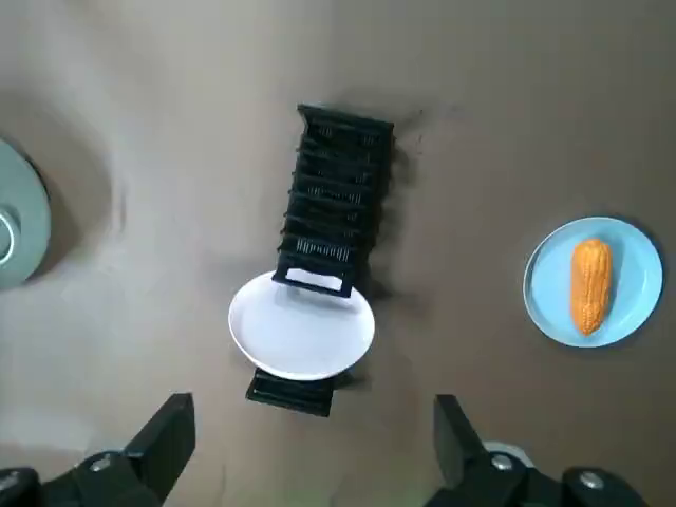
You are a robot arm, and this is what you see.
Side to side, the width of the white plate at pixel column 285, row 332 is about 17.9 centimetres.
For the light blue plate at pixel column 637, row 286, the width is 18.8 centimetres.
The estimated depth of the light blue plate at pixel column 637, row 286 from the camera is 57.3 centimetres.
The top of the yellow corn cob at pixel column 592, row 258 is 4.7 centimetres above the work surface.
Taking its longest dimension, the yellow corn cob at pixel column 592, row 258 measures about 12.9 centimetres.
